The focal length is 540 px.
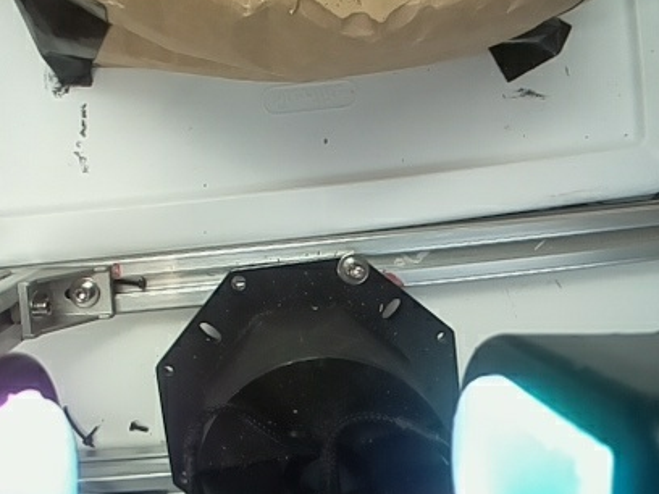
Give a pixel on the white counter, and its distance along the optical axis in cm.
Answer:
(288, 168), 27.6 cm

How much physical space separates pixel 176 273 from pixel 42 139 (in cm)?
10.1

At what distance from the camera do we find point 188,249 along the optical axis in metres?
0.275

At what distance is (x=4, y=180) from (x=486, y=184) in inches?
10.00

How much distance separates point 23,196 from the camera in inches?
10.25

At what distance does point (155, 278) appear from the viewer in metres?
0.278

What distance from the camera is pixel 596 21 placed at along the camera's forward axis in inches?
11.29

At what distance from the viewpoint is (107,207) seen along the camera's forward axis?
10.46 inches

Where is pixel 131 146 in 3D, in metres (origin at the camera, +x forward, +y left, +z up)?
(0.265, 0.102, 0.052)

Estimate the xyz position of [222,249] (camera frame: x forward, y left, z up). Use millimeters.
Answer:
(276, 55, -2)

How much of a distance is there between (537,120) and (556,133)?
0.012 m

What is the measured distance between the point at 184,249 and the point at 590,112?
0.738 feet

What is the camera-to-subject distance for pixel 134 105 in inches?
10.41

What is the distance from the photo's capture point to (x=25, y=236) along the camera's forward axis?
10.22 inches

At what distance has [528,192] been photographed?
287 mm
